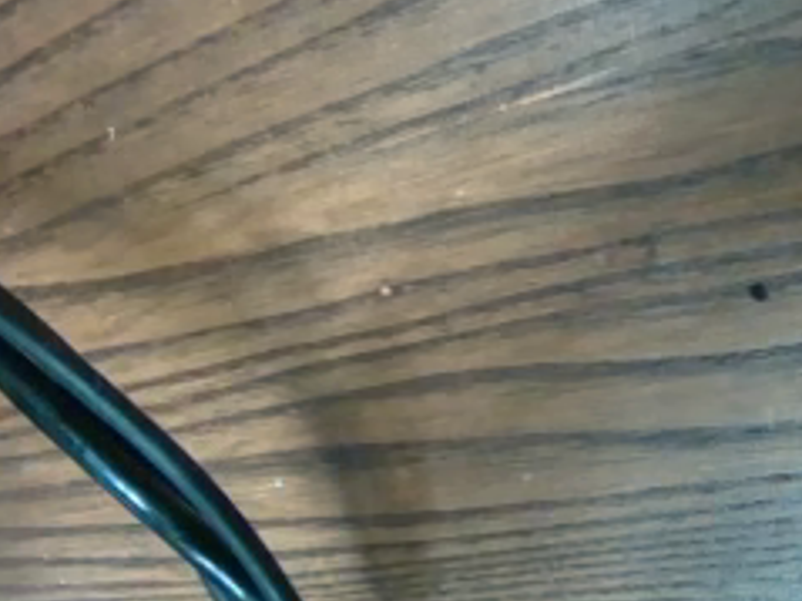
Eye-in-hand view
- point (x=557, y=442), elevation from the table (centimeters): 0
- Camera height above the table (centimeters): 12
